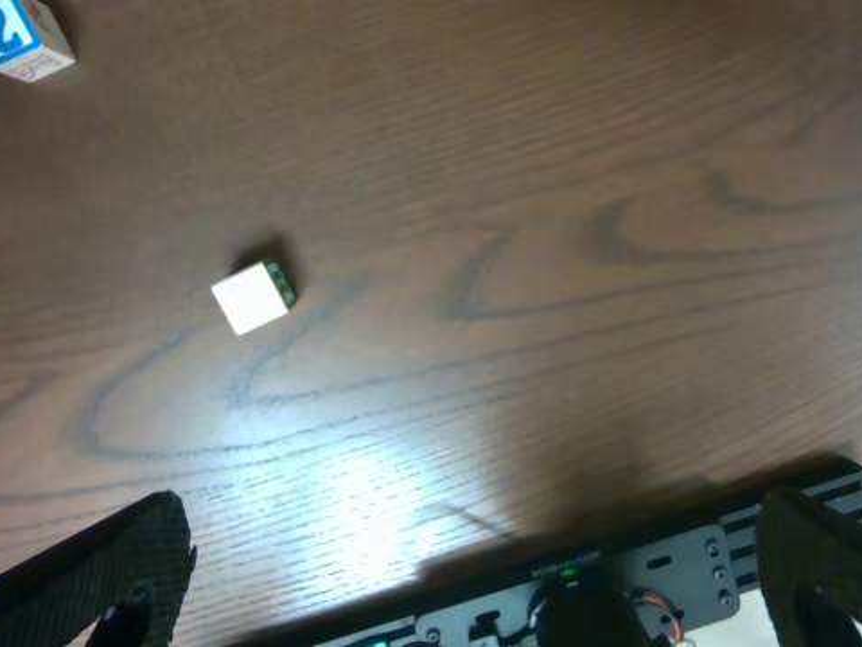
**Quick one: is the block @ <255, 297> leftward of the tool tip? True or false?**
True

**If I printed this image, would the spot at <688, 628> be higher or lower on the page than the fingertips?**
Lower.

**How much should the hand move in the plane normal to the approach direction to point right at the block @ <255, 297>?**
0.111 meters left and 0.045 meters down.

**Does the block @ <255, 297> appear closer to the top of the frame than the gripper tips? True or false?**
True.

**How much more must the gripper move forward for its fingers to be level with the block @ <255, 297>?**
0.212 meters forward.

